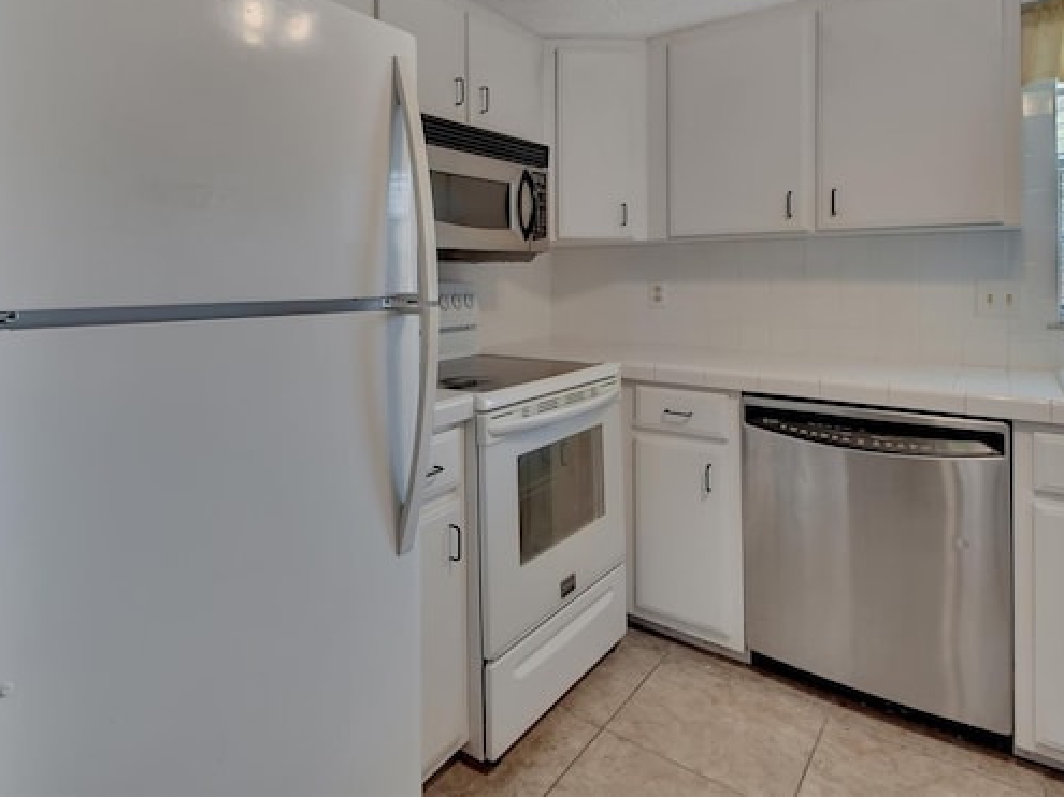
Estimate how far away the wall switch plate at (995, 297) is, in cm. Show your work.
Opposite edges: (973, 299), (1018, 299)
Actual size ≈ 14.0 cm
Size in the image = 1018 - 973 = 45 px
Focal length ≈ 710 px
Distance = focal length × actual size / size in the image = 710 × 14.0 / 45 = 220.9 cm
